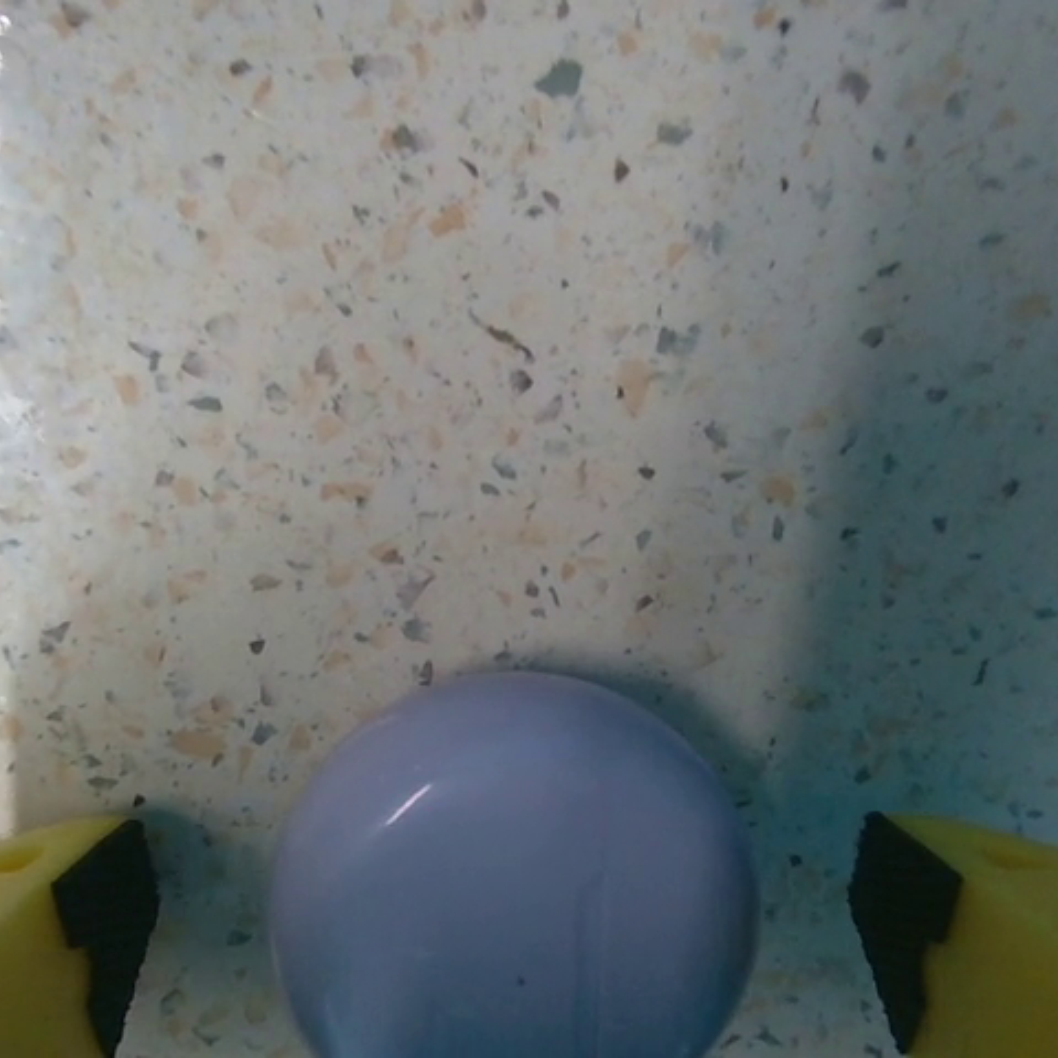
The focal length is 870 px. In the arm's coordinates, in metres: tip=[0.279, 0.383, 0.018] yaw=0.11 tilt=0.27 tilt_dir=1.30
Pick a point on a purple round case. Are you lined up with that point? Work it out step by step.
Purple round case: pixel (514, 871)
Going straight down, the gripper lands at: (501, 858)
Offset right in the picture: about 0.000 m
Offset up in the picture: about 0.007 m
Picture right, in the arm's axes = (cos(yaw), sin(yaw)) = (cos(0.11), sin(0.11)) = (0.994, 0.110)
Picture up, in the arm's axes = (-sin(yaw), cos(yaw)) = (-0.110, 0.994)
Move = offset right * picture right + offset up * picture up = 0.000 * (0.994, 0.110) + 0.007 * (-0.110, 0.994) = (-0.001, 0.007) m
New position = tip + move = (0.279, 0.383) + (-0.001, 0.007) = (0.278, 0.390) m
Length of the move = sqrt((-0.001)^2 + 0.007^2) = 0.007 m
Lined up (within 0.02 m)? 0.007 < 0.02, so yes
